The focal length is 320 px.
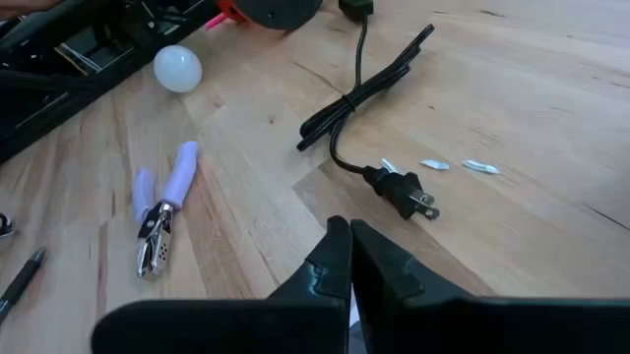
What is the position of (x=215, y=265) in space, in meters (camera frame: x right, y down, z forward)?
(-0.073, 0.060, 0.221)

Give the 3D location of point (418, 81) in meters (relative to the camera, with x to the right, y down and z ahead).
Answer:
(0.079, -0.079, 0.258)

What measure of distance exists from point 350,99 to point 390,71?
0.132ft

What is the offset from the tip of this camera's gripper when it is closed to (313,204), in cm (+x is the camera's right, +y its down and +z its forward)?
(-1.6, -0.1, 11.1)

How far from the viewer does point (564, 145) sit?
17.5cm

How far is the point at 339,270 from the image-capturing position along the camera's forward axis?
68 mm

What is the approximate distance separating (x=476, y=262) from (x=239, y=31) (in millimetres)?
492

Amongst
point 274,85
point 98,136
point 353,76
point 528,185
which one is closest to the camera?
point 528,185

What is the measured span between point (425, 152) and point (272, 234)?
116 mm

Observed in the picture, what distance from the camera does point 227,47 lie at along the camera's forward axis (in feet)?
1.59

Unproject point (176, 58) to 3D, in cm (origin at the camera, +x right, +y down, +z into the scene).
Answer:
(-18.2, -15.1, 40.0)

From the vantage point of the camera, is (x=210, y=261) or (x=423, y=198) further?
(x=210, y=261)

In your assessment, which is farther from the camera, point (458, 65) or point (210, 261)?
point (458, 65)

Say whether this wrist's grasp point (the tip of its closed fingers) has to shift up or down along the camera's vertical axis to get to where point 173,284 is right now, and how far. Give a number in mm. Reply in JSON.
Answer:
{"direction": "down", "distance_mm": 57}

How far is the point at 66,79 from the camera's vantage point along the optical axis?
557 millimetres

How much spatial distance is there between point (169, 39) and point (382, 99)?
52.1 centimetres

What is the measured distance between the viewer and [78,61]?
0.59 metres

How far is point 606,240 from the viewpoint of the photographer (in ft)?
0.46

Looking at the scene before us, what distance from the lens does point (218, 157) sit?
305mm

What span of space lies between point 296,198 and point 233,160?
0.301ft

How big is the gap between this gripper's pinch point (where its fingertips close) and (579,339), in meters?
0.08

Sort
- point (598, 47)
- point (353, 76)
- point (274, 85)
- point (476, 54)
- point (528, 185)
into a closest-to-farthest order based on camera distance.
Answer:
point (528, 185) → point (598, 47) → point (476, 54) → point (353, 76) → point (274, 85)

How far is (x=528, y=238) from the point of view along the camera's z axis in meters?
0.15

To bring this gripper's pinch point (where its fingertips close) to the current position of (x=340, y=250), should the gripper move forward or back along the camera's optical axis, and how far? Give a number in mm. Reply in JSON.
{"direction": "back", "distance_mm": 29}

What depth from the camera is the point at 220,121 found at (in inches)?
13.68

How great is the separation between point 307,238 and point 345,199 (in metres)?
0.04

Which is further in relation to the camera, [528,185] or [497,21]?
[497,21]
